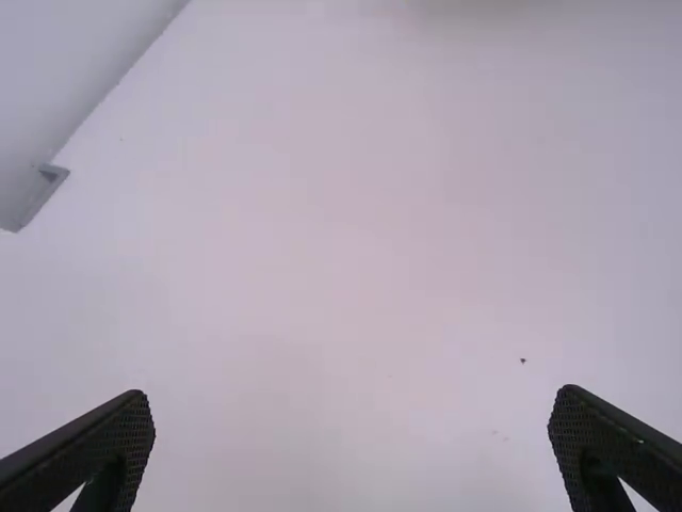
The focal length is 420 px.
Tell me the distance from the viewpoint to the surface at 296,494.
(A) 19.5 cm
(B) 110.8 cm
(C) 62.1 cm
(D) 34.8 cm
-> (A)
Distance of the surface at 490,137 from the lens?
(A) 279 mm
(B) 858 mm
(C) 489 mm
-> (A)
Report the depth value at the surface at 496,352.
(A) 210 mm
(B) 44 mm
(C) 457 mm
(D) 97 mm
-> (A)
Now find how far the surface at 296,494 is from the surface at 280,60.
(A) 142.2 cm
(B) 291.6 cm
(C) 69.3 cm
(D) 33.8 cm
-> (D)
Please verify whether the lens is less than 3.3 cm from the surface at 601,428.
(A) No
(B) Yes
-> (A)
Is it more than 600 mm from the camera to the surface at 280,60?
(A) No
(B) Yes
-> (A)
